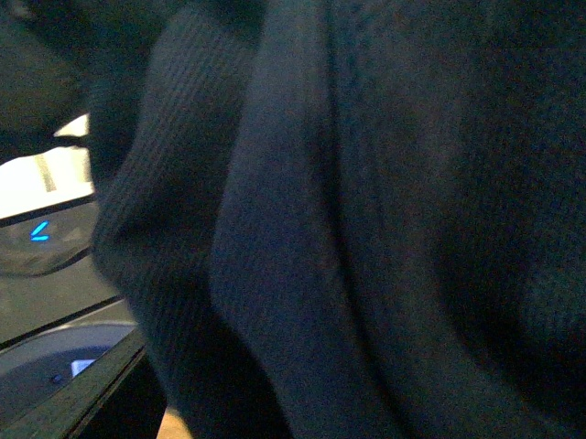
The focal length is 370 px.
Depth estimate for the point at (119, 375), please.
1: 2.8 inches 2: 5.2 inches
1
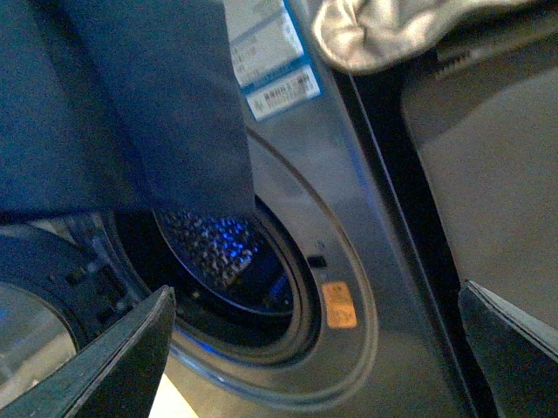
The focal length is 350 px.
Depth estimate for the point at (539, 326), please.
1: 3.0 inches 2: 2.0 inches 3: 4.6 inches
1
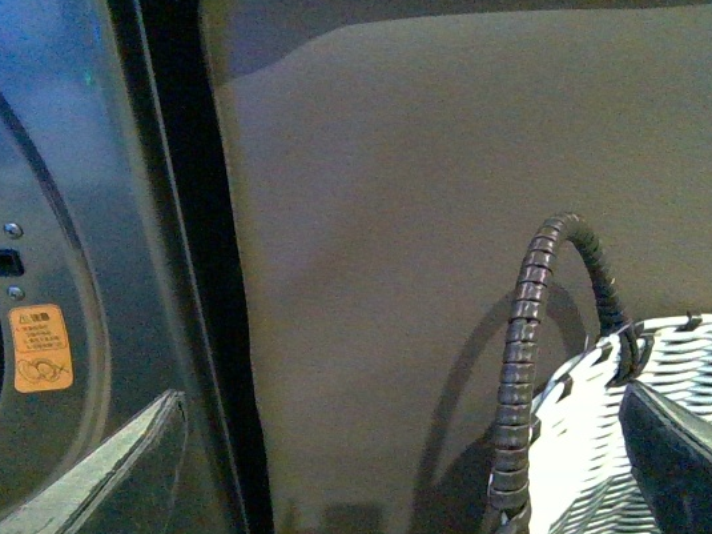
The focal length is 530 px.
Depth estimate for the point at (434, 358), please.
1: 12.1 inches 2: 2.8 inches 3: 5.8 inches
1
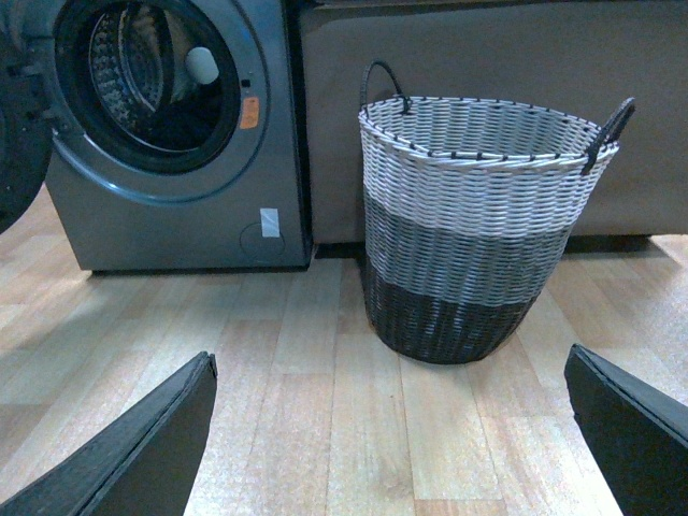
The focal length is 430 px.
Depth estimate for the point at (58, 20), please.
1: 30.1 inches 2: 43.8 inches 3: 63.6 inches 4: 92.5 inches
1
